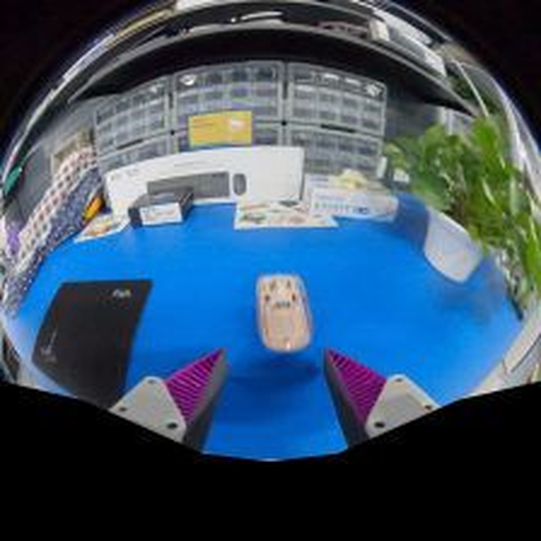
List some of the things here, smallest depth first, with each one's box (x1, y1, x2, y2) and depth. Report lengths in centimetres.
1. beige computer mouse: [256, 275, 314, 353]; 22.0 cm
2. yellow card: [188, 111, 254, 150]; 38.2 cm
3. small black box: [128, 188, 193, 227]; 39.9 cm
4. white blue box: [302, 174, 399, 222]; 42.2 cm
5. clear plastic drawer cabinet: [97, 135, 171, 176]; 43.9 cm
6. sticker sheet: [75, 215, 130, 242]; 44.7 cm
7. clear plastic drawer cabinet: [171, 123, 285, 152]; 45.2 cm
8. sticker sheet: [234, 200, 338, 229]; 45.5 cm
9. clear plastic drawer cabinet: [285, 126, 382, 181]; 49.3 cm

